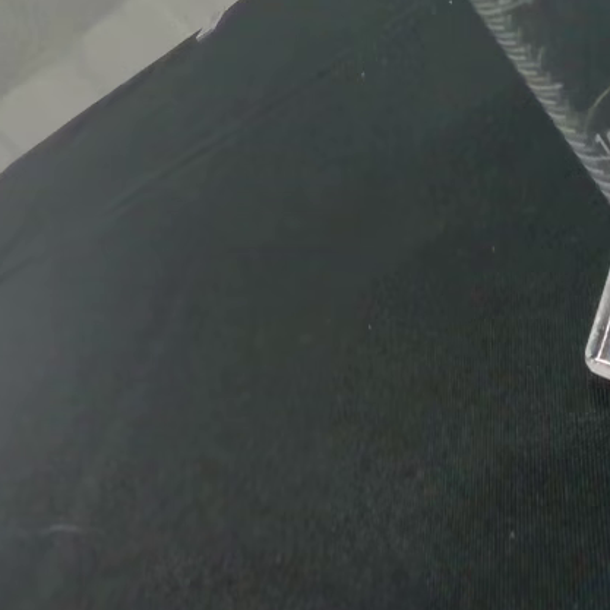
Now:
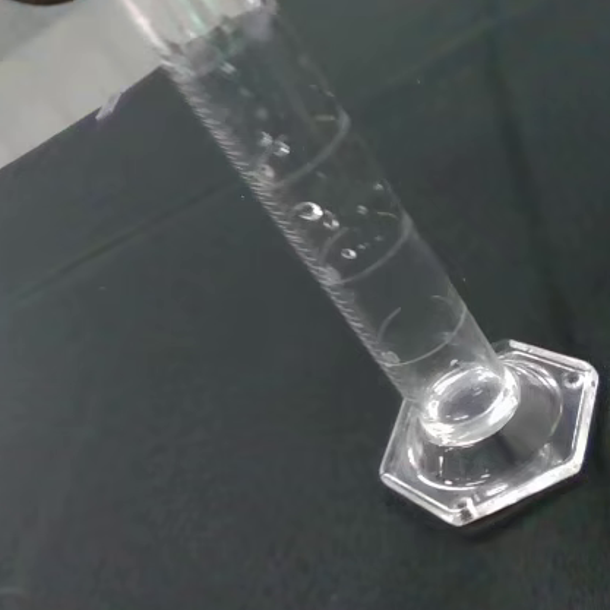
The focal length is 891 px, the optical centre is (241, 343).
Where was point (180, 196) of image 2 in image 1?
[286, 88]
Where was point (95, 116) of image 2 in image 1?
[196, 36]
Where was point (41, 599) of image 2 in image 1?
[100, 537]
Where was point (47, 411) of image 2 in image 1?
[123, 326]
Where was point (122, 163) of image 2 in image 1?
[221, 70]
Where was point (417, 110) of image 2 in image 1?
out of view
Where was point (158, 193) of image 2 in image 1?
[261, 90]
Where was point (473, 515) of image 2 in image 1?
out of view
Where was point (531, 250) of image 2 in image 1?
out of view
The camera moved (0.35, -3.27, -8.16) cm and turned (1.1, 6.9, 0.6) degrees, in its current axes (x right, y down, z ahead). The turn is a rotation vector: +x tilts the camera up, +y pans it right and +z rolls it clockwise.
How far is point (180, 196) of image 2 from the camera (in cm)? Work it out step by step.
Same point in image 1: (286, 88)
Lens distortion: small
With the camera's turn undone = (286, 88) rotated by (-1.1, -6.9, -0.6) degrees = (176, 106)
Parallax in y = 106 − 196 = -90 px
Pixels from centre = 106 − 343 = -237 px
Depth = (focal length × move down − pixels from centre × move ahead) ÷ parallax = (891 × (-3.27) − (-237) × (-8.16)) ÷ (-90) = (-2913.57 − 1933.92) ÷ (-90) = -4847.49 ÷ (-90) = 53.9 cm
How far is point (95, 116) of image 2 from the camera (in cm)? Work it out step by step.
Same point in image 1: (196, 36)
Lens distortion: small
With the camera's turn undone = (196, 36) rotated by (-1.1, -6.9, -0.6) degrees = (85, 52)
Parallax in y = 52 − 116 = -64 px
Pixels from centre = 52 − 343 = -291 px
Depth = (focal length × move down − pixels from centre × move ahead) ÷ parallax = (891 × (-3.27) − (-291) × (-8.16)) ÷ (-64) = (-2913.57 − 2374.56) ÷ (-64) = -5288.13 ÷ (-64) = 82.6 cm
